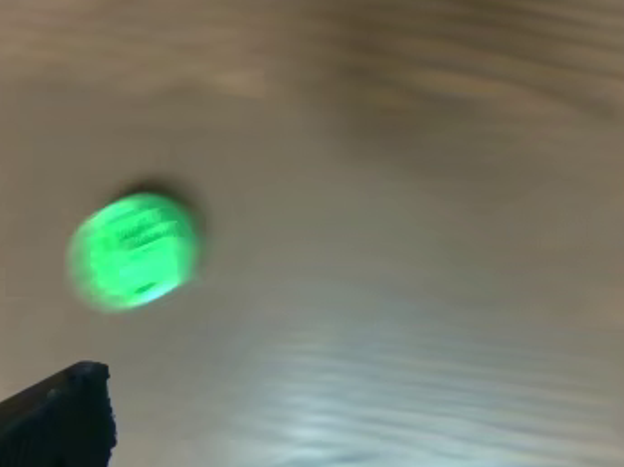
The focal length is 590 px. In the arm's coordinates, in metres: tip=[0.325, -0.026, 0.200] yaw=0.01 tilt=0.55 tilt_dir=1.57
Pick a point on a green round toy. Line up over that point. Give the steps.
Green round toy: at (136, 241)
Going straight down, the gripper lands at: (378, 290)
Error right in the picture ~ -0.118 m
Error up in the picture ~ 0.024 m
Picture right, in the arm's axes = (cos(yaw), sin(yaw)) = (cos(0.01), sin(0.01)) = (1.000, 0.010)
Picture up, in the arm's axes = (-sin(yaw), cos(yaw)) = (-0.010, 1.000)
Move = error right * picture right + error up * picture up = -0.118 * (1.000, 0.010) + 0.024 * (-0.010, 1.000) = (-0.118, 0.023) m
Target = tip + move = (0.325, -0.026) + (-0.118, 0.023) = (0.207, -0.003) m
Length of the move = sqrt((-0.118)**2 + 0.023**2) = 0.120 m
Lined up before the move (within 0.02 m)? 0.120 >= 0.02, so no
